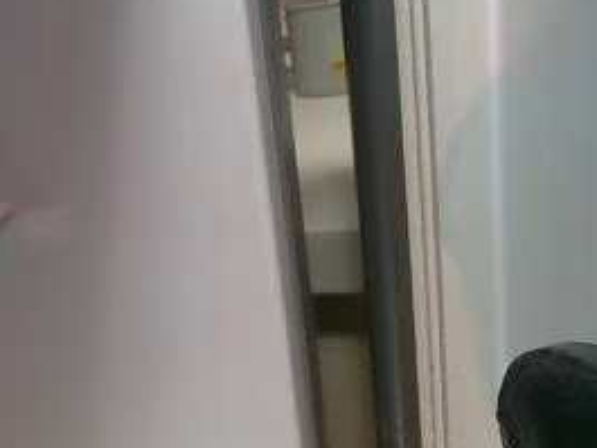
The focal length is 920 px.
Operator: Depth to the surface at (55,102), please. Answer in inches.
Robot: Roughly 13.1 inches.
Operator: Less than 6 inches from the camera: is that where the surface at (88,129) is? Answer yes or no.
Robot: no
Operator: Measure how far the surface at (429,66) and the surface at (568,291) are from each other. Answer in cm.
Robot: 8.7 centimetres or so.
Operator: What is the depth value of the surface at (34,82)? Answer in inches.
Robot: Roughly 13.0 inches from the viewpoint.
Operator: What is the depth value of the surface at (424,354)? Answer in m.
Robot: It's about 0.339 metres away.
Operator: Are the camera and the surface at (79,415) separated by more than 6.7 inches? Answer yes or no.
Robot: yes
